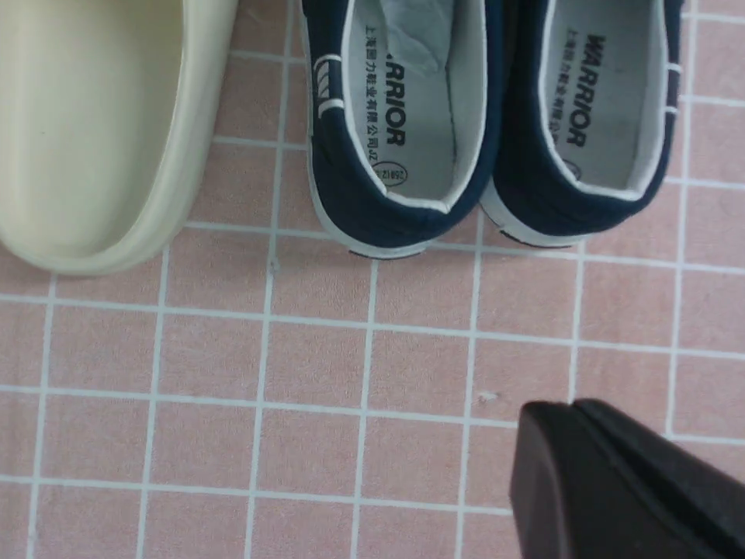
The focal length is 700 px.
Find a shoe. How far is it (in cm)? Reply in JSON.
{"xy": [407, 84], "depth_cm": 30.9}
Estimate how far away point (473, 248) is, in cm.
33.7
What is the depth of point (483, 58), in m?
0.27
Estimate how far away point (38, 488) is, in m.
0.33
